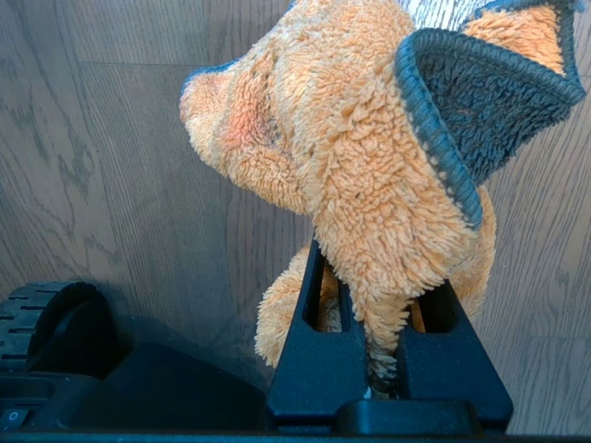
What's the depth to the surface at (169, 221)? Use metres. ~0.459 m
How far apart are the surface at (202, 114) and the surface at (87, 307) in real space, point to point? Use metres. ~0.419 m
Which of the two, the surface at (202, 114) or the surface at (87, 307), is further from the camera? the surface at (87, 307)
Is the surface at (50, 319) at less than 1 m from the camera? (Y/N) Y
i need the depth for the surface at (36, 285)
Use metres. ~0.452 m
